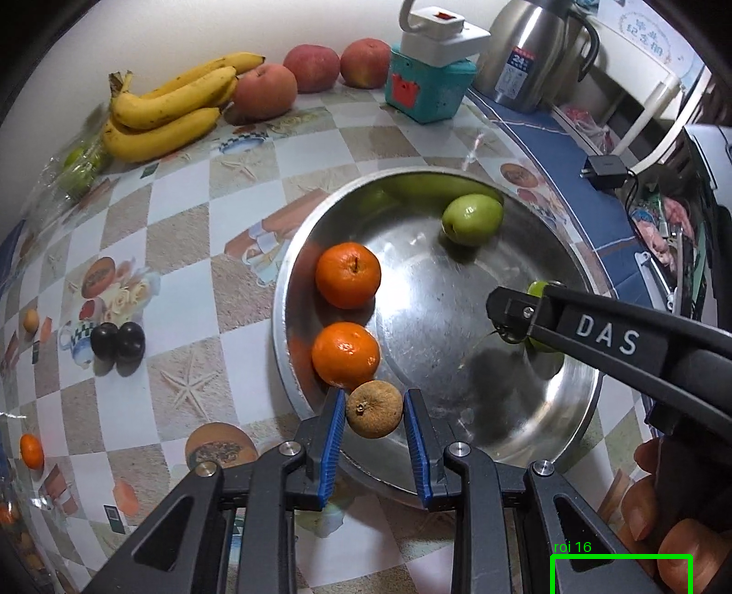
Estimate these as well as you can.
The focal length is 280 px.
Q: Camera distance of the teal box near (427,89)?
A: 21.5 centimetres
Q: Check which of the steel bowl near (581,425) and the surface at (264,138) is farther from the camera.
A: the surface at (264,138)
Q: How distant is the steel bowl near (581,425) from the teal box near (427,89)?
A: 33.3 centimetres
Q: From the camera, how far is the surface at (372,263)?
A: 16.2 centimetres
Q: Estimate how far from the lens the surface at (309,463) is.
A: 7.0 centimetres
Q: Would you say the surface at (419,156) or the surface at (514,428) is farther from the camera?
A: the surface at (419,156)
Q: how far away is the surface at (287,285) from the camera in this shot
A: 15.0 centimetres
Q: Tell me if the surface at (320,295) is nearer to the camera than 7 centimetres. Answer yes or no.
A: no
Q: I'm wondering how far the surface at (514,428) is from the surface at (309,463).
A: 16.0 centimetres
